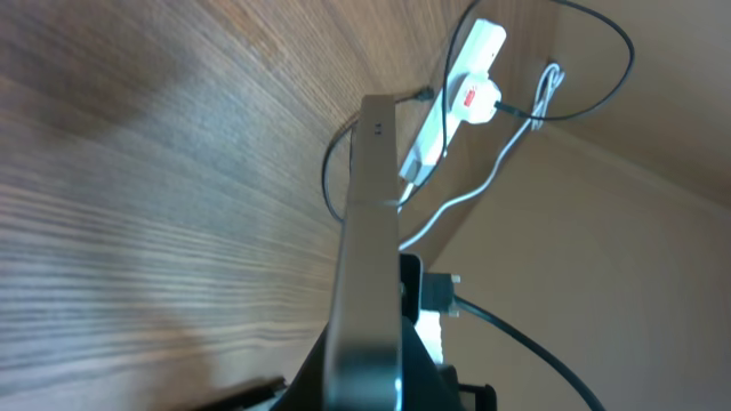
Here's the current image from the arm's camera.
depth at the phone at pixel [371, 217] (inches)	3.4
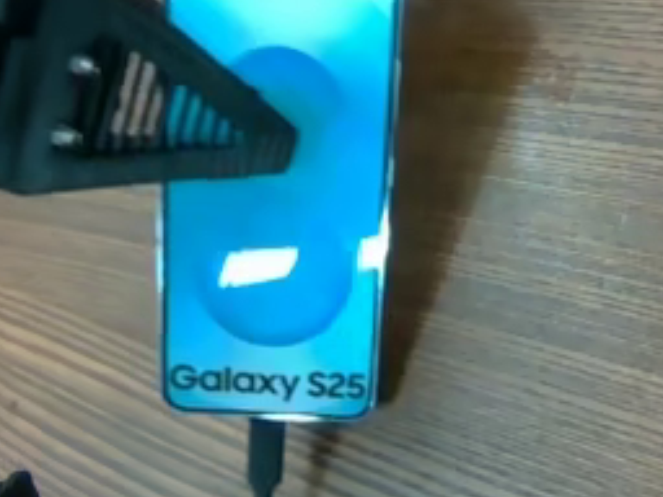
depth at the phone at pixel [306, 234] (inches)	10.3
